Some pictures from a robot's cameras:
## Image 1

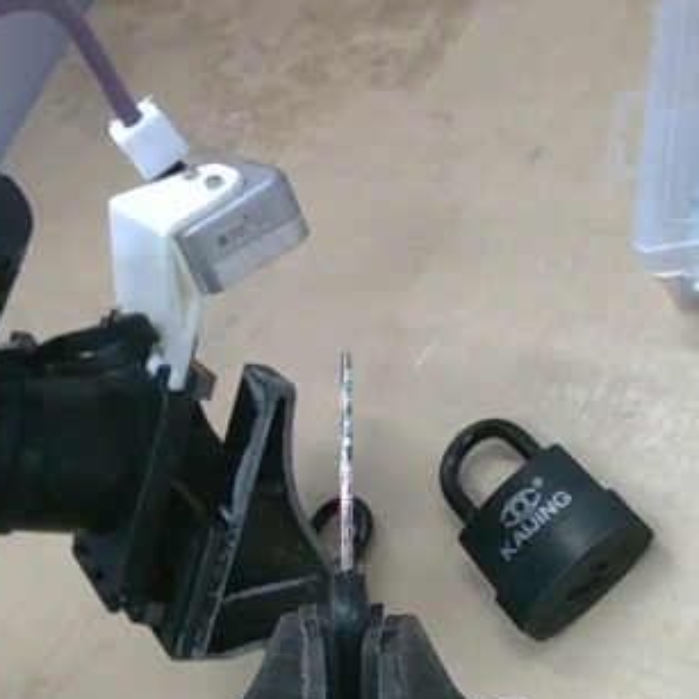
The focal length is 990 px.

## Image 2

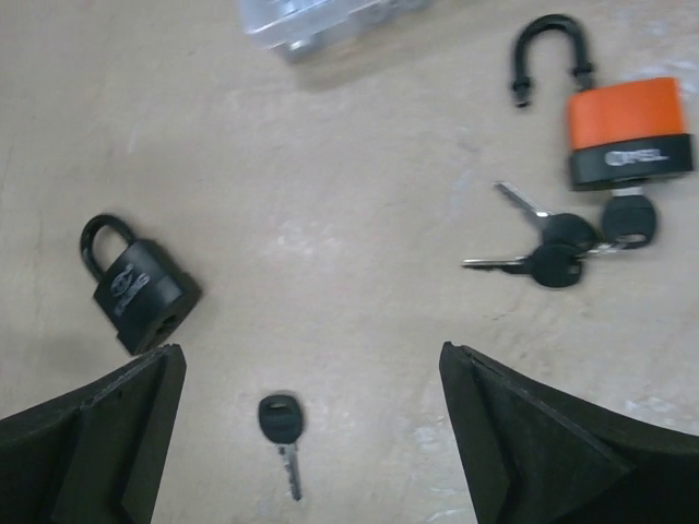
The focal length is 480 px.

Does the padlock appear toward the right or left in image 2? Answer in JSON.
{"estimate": "left"}
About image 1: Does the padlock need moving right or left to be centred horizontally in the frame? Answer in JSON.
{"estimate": "left"}
